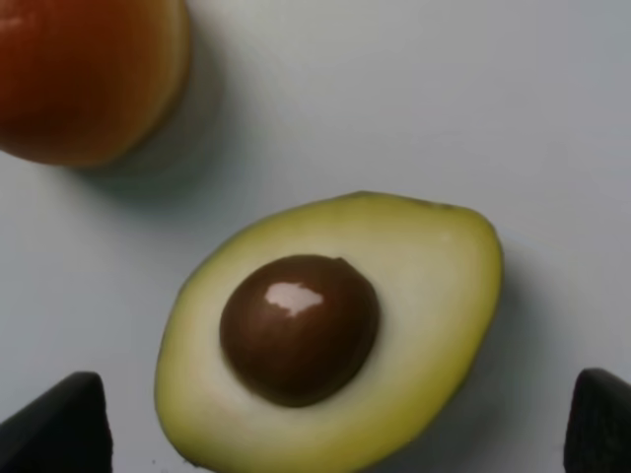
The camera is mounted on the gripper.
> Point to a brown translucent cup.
Not visible
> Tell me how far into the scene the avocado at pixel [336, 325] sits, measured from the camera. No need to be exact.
About 136 mm
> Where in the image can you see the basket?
No basket in view
